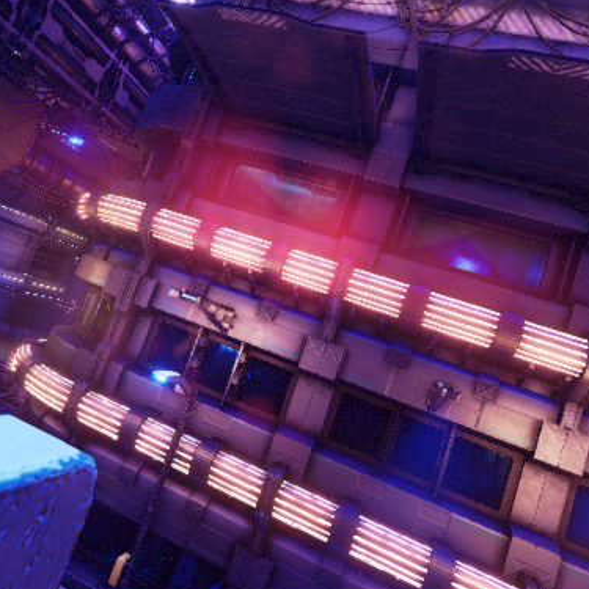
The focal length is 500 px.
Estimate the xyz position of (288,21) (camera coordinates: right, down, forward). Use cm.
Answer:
(-12, -469, 818)

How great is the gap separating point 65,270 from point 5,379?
63.2ft

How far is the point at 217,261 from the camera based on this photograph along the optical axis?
12105 millimetres

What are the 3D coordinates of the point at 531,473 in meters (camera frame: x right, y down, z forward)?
(4.81, 3.59, 10.90)

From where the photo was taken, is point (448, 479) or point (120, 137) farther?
point (120, 137)

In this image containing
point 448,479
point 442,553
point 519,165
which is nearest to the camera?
point 442,553

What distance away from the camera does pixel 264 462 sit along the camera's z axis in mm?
11600

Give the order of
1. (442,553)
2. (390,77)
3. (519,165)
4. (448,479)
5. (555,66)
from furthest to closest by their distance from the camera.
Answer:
(390,77)
(448,479)
(519,165)
(442,553)
(555,66)

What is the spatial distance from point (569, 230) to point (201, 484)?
9.59m

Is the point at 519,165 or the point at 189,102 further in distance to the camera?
the point at 189,102

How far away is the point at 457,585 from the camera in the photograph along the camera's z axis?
9.75 meters

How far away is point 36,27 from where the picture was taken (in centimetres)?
1758

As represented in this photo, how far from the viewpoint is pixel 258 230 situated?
12.4m

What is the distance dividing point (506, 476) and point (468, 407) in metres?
1.72

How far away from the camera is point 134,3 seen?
63.3 feet

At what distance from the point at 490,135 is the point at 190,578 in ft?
38.9

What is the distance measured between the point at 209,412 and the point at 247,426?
968 mm

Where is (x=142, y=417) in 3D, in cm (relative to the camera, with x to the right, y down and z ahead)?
(-345, 269, 1146)

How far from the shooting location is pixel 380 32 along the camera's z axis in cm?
1245

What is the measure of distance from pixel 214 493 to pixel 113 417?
2.89 m

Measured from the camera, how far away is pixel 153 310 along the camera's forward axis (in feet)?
42.5

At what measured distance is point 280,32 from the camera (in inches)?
340

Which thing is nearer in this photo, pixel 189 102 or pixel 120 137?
pixel 189 102
